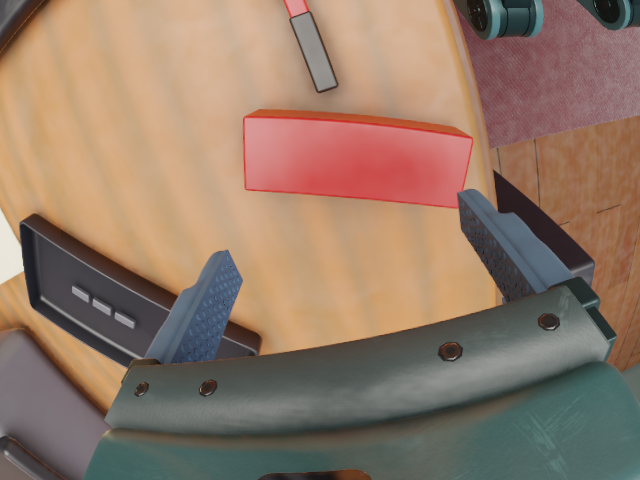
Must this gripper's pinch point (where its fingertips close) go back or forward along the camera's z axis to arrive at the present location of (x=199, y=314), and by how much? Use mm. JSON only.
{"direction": "back", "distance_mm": 34}

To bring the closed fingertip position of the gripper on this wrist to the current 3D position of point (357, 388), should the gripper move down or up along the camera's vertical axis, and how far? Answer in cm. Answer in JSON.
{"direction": "down", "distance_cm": 2.7}

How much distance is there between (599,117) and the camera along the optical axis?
2.539 ft

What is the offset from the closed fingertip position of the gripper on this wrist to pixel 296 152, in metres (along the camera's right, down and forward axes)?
(-0.024, -0.048, 0.025)

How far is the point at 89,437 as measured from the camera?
379 millimetres

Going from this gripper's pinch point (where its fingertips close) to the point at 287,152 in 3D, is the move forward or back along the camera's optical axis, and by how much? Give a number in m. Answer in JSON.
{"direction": "forward", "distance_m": 0.025}

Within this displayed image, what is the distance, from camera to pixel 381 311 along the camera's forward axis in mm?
273

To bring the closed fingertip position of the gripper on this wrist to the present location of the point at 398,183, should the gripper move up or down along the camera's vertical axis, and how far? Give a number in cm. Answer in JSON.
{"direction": "up", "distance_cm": 3.2}

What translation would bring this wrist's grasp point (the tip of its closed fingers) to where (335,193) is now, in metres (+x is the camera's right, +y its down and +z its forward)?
(-0.002, -0.026, 0.035)

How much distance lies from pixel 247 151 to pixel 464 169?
0.407ft

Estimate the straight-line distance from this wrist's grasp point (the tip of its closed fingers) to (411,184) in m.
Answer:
0.059

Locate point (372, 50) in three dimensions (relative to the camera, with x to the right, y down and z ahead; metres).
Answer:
(0.032, -0.115, 0.176)

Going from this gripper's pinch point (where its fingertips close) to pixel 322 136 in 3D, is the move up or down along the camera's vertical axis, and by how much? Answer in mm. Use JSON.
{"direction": "up", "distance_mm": 55}

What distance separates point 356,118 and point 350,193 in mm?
43

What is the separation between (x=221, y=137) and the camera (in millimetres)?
210

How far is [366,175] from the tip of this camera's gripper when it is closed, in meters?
0.048

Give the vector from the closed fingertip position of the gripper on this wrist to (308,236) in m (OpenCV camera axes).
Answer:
(-0.019, -0.002, 0.091)

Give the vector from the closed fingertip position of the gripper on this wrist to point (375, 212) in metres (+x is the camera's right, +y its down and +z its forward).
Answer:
(0.028, -0.019, 0.077)

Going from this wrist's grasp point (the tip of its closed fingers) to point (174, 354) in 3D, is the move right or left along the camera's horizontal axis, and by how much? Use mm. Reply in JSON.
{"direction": "left", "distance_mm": 59}

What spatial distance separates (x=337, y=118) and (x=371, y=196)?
48mm
